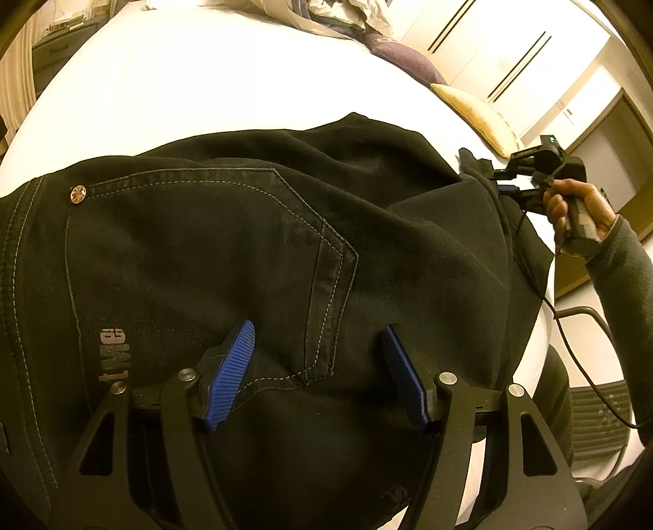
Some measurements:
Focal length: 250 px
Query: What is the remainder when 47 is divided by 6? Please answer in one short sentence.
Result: The remainder is 5.
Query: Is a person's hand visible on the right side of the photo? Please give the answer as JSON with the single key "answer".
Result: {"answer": "yes"}
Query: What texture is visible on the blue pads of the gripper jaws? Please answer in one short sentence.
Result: The blue pads have a ridged texture.
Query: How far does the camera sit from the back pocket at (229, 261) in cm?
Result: 11.6 centimeters
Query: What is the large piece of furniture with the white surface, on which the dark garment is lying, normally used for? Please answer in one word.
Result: Sleeping
